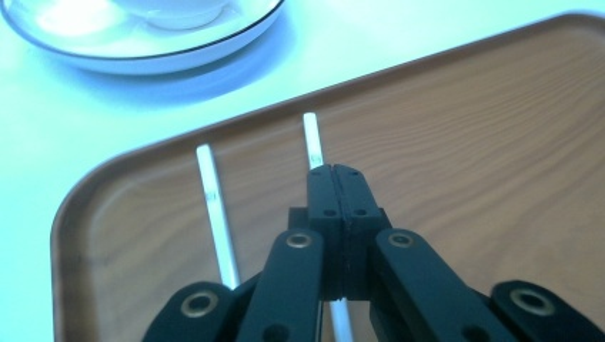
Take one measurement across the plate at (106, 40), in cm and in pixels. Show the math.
Real size ≈ 12.5 cm
Edges: (23, 37), (256, 37)
Size in the image = 256 - 23 = 233 px
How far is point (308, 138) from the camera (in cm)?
16.4
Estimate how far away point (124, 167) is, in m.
0.14
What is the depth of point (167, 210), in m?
0.14
